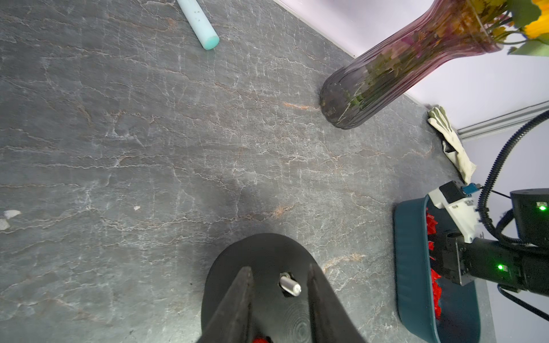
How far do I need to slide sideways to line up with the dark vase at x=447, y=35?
right by 18.8 cm

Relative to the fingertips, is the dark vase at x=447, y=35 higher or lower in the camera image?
higher

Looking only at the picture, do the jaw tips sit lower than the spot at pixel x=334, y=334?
no

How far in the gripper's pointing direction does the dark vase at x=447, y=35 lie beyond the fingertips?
about 18.9 cm

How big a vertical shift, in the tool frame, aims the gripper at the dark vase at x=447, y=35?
up by 11.6 cm

